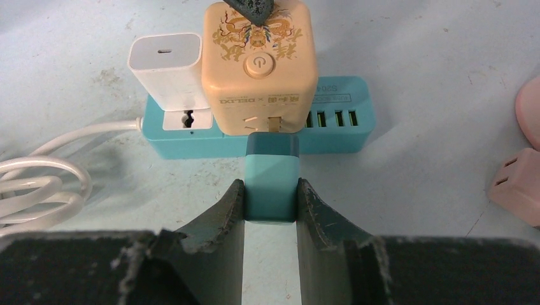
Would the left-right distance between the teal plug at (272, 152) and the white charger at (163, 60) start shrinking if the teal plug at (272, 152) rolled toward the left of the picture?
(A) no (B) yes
B

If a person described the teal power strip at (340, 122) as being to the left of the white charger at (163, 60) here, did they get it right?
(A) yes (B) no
B

